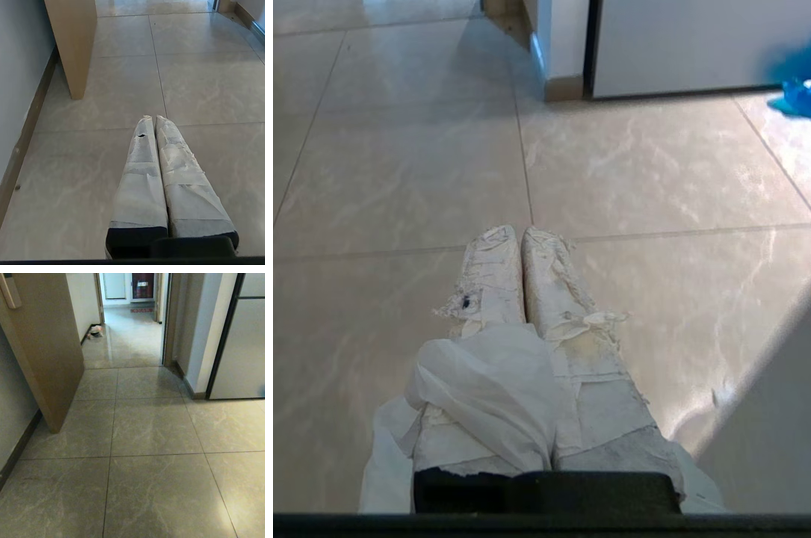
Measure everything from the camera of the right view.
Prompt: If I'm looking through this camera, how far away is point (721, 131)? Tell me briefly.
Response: Along the camera's viewing axis, point (721, 131) is 1356 mm out.

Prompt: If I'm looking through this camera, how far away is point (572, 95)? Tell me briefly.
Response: Along the camera's viewing axis, point (572, 95) is 1443 mm out.

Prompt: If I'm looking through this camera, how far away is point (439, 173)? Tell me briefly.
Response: Along the camera's viewing axis, point (439, 173) is 1222 mm out.

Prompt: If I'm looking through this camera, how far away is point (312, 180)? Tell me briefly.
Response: Along the camera's viewing axis, point (312, 180) is 1191 mm out.

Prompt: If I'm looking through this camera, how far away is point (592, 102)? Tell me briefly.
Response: Along the camera's viewing axis, point (592, 102) is 1448 mm out.

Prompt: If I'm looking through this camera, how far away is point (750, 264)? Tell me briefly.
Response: Along the camera's viewing axis, point (750, 264) is 1041 mm out.

